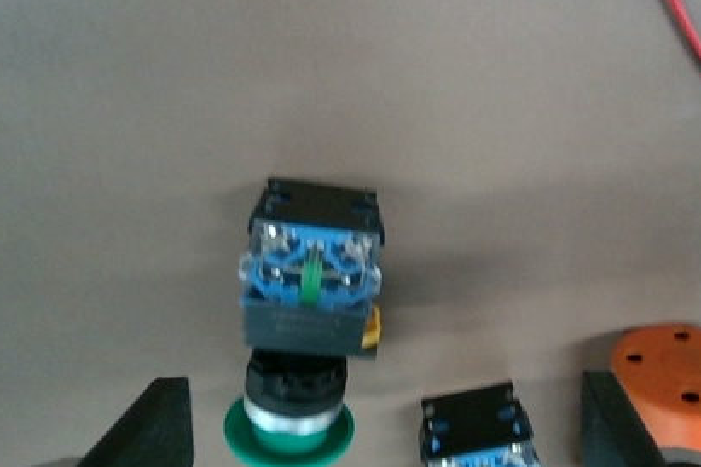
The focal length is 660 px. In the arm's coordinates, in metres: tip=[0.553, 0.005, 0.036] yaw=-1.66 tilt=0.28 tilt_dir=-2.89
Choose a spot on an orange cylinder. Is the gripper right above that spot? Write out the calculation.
Orange cylinder: at (693, 386)
Going straight down, the gripper lands at: (386, 315)
Offset right in the picture ≈ 0.090 m
Offset up in the picture ≈ -0.024 m
Picture right, in the arm's axes = (cos(yaw), sin(yaw)) = (cos(-1.66), sin(-1.66)) = (-0.089, -0.996)
Picture up, in the arm's axes = (-sin(yaw), cos(yaw)) = (0.996, -0.089)
Move = offset right * picture right + offset up * picture up = 0.090 * (-0.089, -0.996) + (-0.024) * (0.996, -0.089) = (-0.032, -0.088) m
Target = tip + move = (0.553, 0.005) + (-0.032, -0.088) = (0.521, -0.083) m
Distance to move = sqrt((-0.032)^2 + (-0.088)^2) = 0.094 m
Lined up (within 0.02 m)? 0.094 >= 0.02, so no
